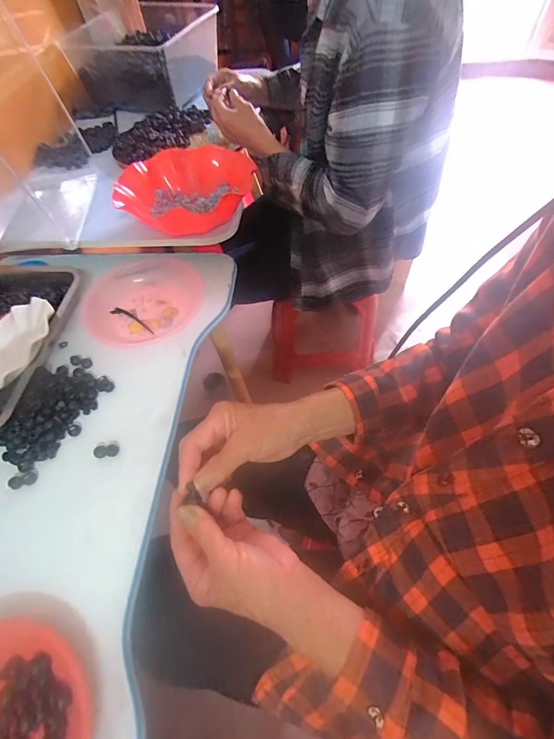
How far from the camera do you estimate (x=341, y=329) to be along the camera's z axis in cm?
113.2

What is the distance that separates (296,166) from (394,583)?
656 mm

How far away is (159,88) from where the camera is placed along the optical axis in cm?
90.1

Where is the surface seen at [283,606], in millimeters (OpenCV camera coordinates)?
(5, 188, 283)

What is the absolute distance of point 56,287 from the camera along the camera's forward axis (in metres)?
0.603

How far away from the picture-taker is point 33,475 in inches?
17.62

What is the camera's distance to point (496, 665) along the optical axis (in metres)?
0.280

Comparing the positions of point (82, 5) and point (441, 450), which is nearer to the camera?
point (441, 450)

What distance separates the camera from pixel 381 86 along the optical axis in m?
0.510

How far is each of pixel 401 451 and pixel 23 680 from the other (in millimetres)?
427

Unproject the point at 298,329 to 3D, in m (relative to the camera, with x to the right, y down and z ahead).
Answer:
(0.068, -0.126, 1.137)

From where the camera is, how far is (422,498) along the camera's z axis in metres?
0.296

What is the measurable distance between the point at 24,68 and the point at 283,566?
3.536 feet

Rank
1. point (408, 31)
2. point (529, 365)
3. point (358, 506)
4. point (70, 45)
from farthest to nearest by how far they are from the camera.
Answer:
1. point (70, 45)
2. point (408, 31)
3. point (358, 506)
4. point (529, 365)

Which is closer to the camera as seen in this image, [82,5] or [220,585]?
[220,585]

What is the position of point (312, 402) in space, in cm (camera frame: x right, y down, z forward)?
(3.6, 3.4, 37.0)

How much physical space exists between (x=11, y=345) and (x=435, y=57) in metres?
0.744

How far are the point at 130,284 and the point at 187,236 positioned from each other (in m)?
0.136

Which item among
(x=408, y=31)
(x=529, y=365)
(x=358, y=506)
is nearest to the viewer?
(x=529, y=365)

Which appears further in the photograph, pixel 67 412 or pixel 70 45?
pixel 70 45

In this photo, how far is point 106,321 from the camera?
22.90 inches

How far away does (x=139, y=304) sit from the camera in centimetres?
60.7

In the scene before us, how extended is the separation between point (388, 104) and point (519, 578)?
1.952 feet
